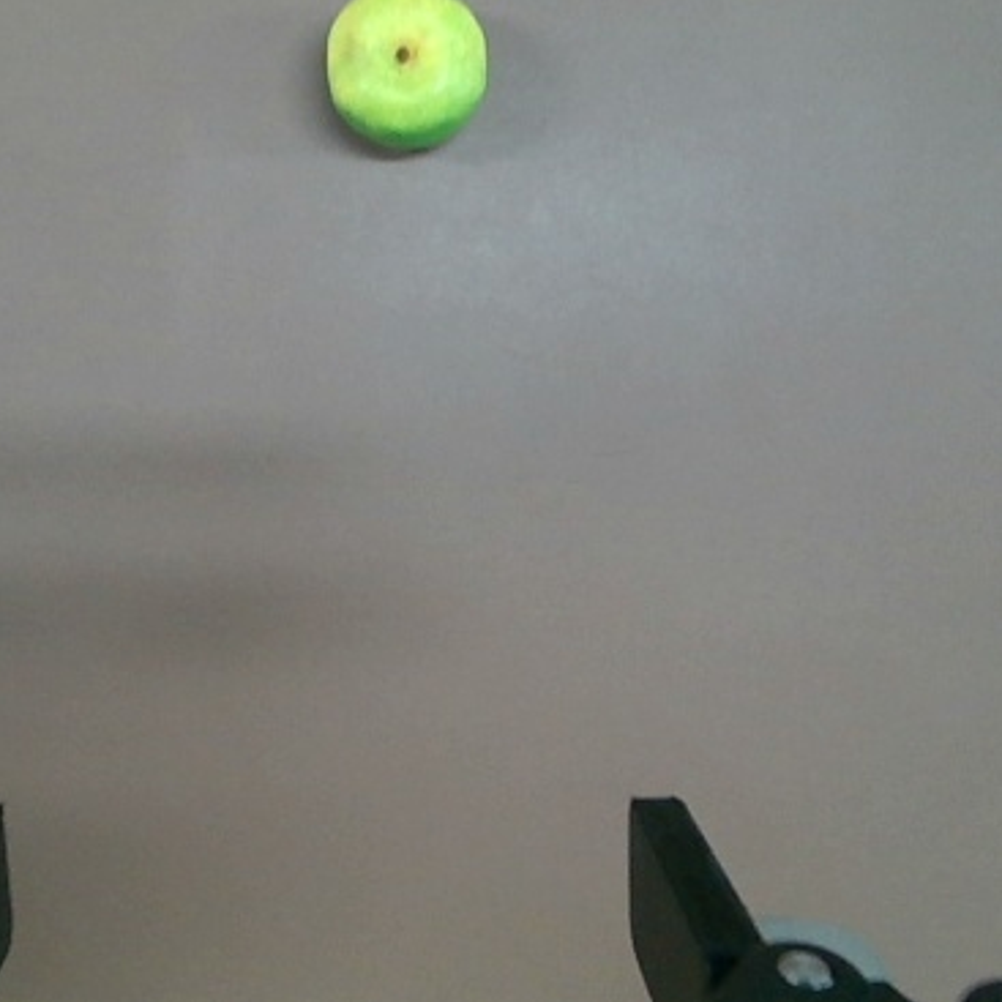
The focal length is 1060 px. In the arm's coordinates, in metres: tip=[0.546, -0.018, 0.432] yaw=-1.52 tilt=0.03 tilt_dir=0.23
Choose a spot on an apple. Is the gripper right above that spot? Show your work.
Apple: pixel (410, 61)
Where the gripper would land: (365, 473)
Error right in the picture ~ 0.026 m
Error up in the picture ~ 0.207 m
Picture right, in the arm's axes = (cos(yaw), sin(yaw)) = (cos(-1.52), sin(-1.52)) = (0.051, -0.999)
Picture up, in the arm's axes = (-sin(yaw), cos(yaw)) = (0.999, 0.051)
Move = error right * picture right + error up * picture up = 0.026 * (0.051, -0.999) + 0.207 * (0.999, 0.051) = (0.208, -0.015) m
Goal = tip + move = (0.546, -0.018) + (0.208, -0.015) = (0.754, -0.033) m
Length of the move = sqrt(0.208**2 + (-0.015)**2) = 0.209 m
Lined up (within 0.02 m)? 0.209 >= 0.02, so no
